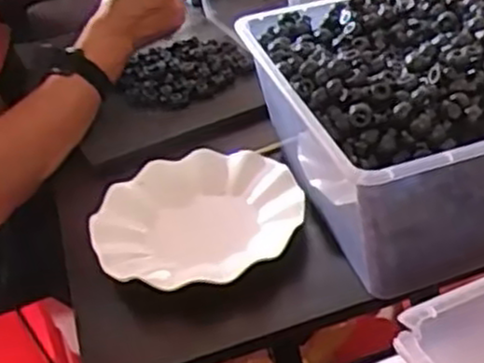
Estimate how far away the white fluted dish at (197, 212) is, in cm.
65.4
